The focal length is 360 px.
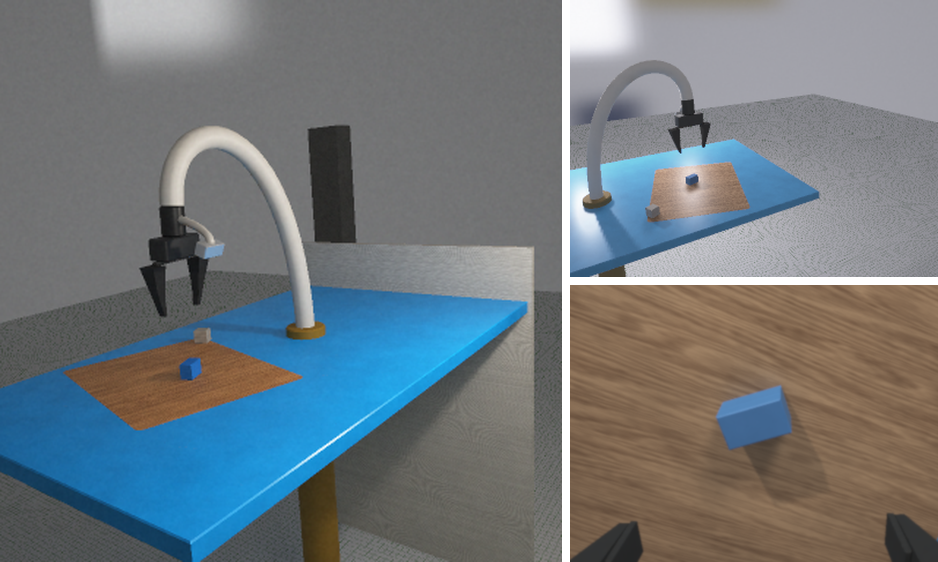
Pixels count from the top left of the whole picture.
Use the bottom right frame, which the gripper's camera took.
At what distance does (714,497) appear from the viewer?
28.1 cm

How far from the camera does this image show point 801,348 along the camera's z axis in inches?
9.15

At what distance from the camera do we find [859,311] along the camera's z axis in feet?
0.723

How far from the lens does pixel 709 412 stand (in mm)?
255

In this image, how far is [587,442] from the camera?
27.1 cm

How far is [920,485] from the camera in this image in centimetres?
26.4

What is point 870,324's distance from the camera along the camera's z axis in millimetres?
223

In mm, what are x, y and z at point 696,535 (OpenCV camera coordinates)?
(-46, 90, 296)

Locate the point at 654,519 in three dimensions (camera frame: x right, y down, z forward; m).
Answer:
(-0.078, 0.076, 0.293)

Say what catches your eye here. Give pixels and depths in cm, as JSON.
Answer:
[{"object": "block", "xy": [755, 417], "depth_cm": 22.1}]

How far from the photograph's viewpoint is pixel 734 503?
0.926 ft
